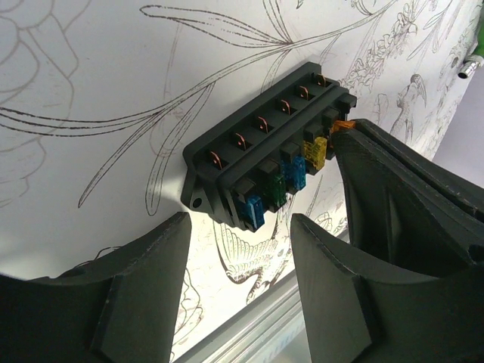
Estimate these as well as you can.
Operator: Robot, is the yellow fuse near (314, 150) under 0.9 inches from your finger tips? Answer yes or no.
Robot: No.
